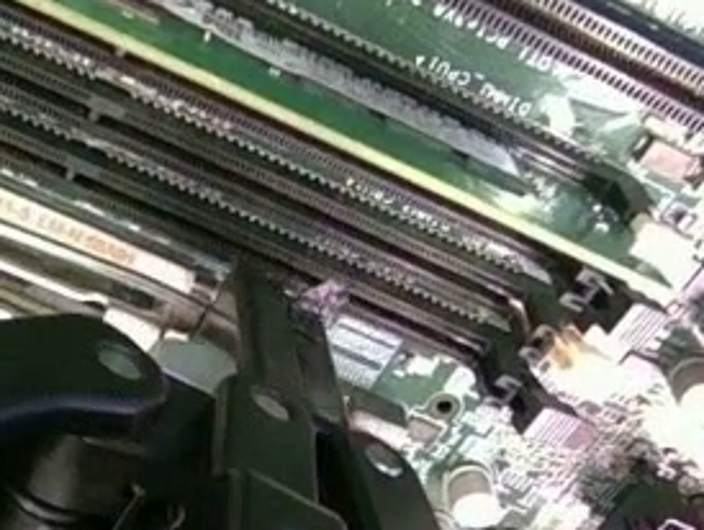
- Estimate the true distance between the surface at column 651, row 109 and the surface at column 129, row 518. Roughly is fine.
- About 94 mm.
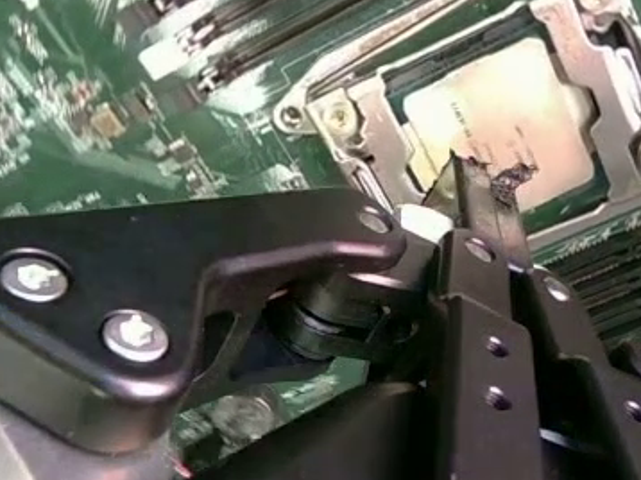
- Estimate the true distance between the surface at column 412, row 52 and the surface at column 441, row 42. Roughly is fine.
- About 8 mm.
